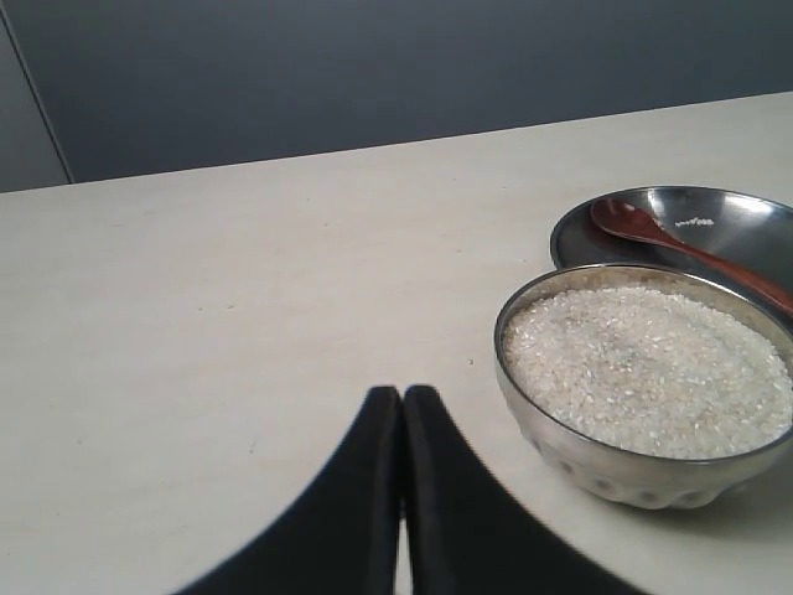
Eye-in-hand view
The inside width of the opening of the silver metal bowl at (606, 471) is 14 cm.
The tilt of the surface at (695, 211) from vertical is 68 deg.
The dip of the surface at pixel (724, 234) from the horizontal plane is 12 deg.
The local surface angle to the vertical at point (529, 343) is 78 deg.
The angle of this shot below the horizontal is 36 deg.
